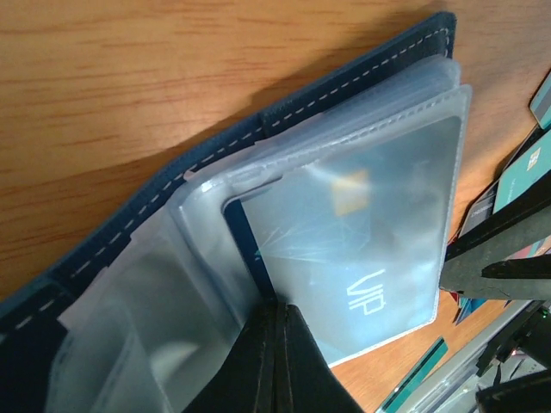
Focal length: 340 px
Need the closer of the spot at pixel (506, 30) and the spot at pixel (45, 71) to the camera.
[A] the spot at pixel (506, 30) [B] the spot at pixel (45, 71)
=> B
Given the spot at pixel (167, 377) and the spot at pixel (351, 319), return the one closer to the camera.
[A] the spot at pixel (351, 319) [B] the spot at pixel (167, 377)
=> B
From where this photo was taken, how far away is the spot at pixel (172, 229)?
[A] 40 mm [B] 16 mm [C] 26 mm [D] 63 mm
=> D
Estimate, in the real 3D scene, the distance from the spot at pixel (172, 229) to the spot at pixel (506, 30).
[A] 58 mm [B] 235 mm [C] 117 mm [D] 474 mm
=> C
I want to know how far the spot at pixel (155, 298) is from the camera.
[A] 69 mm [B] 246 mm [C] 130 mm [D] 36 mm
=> A
